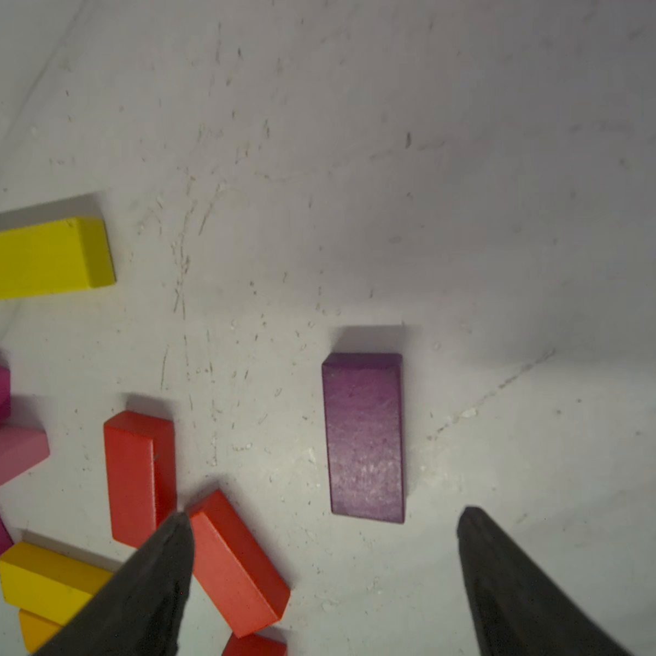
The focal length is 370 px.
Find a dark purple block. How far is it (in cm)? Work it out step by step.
Position in the image: (364, 437)
Edges: (326, 438), (403, 437)
Span in the image = √((403 − 326)² + (438 − 437)²) = 77 px
Real span ≈ 2.9 cm
Distance from the camera = focal length × real span / span in the image = 370 × 2.9 / 77 = 13.9 cm
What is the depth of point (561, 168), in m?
0.12
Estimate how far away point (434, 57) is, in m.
0.12
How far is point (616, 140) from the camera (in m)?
0.11
